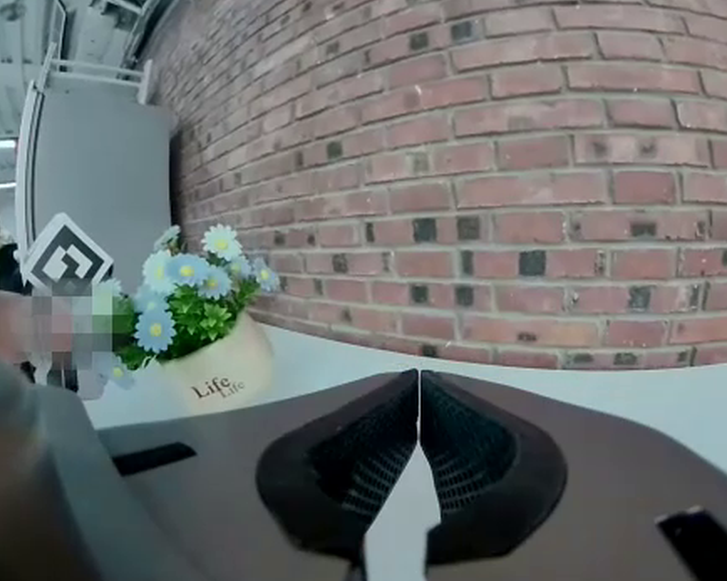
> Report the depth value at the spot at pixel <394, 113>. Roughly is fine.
39cm.
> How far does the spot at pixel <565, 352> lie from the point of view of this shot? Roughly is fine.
34cm.
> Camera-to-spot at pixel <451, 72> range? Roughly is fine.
31cm.
